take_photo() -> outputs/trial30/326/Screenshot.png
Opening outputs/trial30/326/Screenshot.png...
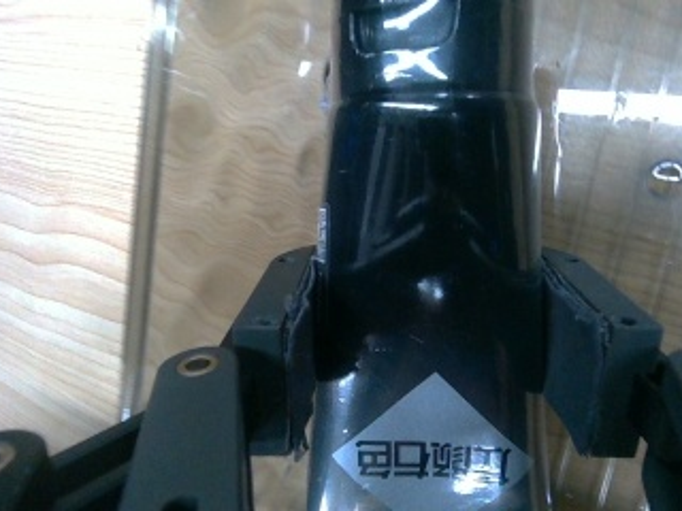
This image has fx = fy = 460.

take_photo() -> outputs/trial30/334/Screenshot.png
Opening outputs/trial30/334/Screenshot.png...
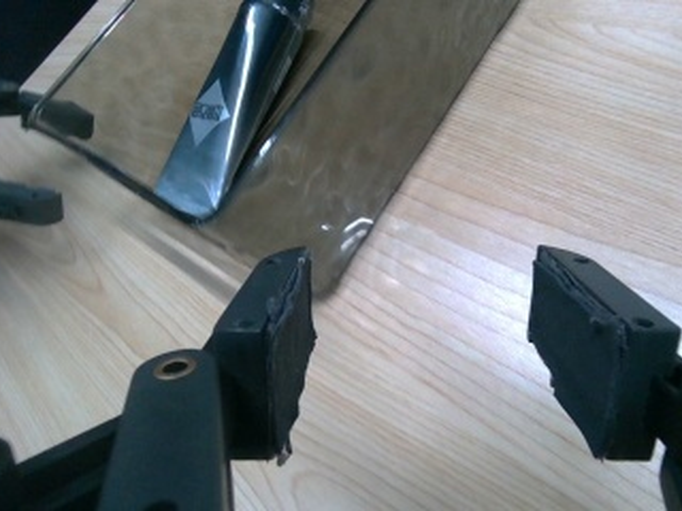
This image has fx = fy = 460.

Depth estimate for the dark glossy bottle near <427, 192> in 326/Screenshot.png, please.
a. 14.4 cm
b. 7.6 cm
b
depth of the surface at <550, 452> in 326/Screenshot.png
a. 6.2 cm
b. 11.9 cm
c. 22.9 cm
b
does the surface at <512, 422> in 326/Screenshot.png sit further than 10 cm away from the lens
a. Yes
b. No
b
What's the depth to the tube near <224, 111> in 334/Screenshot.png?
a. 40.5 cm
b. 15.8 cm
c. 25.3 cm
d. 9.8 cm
c
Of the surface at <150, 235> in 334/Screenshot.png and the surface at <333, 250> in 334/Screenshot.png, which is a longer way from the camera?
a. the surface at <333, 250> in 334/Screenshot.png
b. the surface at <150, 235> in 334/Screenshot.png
b
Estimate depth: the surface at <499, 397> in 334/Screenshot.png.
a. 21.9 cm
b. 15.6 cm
b
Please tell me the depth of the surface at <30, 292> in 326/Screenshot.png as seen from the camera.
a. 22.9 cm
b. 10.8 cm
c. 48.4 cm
a
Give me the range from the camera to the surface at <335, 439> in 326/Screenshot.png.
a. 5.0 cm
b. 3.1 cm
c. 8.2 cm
c
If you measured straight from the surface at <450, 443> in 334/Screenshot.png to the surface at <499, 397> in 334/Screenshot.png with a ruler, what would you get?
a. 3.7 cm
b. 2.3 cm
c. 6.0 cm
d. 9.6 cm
b
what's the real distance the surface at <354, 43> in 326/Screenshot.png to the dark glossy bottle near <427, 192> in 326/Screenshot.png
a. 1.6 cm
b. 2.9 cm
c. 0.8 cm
b
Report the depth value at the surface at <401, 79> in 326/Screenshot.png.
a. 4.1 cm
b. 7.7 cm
b
